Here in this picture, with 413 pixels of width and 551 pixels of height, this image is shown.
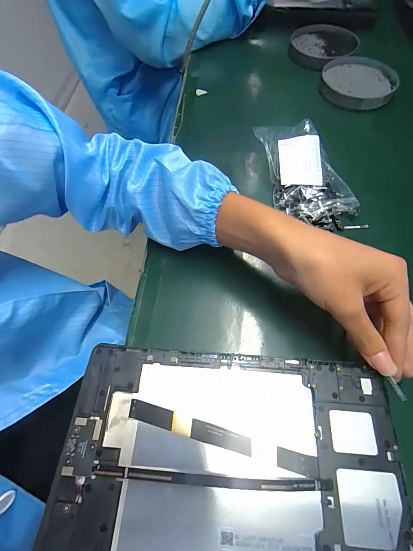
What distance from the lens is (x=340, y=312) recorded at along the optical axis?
21.7cm

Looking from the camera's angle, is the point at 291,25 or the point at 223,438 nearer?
the point at 223,438

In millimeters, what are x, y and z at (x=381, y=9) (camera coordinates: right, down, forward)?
(352, -535, 580)

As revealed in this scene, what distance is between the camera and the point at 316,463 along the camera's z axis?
0.20 metres

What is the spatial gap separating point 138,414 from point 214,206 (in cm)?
18.3

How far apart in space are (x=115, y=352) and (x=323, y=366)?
0.571 feet

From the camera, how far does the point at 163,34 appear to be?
52.8cm

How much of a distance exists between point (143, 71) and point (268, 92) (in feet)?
0.96

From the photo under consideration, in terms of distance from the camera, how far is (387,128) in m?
0.45

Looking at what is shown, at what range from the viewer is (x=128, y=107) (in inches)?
27.27

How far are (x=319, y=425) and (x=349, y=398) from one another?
0.106 ft

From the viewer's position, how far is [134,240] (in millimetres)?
1194

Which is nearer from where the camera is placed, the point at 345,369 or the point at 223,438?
the point at 223,438

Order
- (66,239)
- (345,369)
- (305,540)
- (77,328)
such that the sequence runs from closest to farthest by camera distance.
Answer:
(305,540) → (345,369) → (77,328) → (66,239)

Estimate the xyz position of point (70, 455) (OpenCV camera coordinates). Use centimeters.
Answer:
(-9.8, 12.9, 20.5)

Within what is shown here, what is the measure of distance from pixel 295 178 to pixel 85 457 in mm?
342

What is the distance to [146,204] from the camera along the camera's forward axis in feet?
0.92

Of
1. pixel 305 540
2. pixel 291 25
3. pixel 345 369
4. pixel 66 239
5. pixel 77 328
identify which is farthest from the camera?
pixel 66 239

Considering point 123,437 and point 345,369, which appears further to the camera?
point 345,369

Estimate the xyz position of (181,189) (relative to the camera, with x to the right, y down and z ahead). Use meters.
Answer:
(-0.022, -0.077, 0.255)

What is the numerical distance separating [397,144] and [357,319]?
40.7 centimetres

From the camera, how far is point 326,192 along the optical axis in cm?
33.7

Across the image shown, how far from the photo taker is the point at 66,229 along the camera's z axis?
45.40 inches
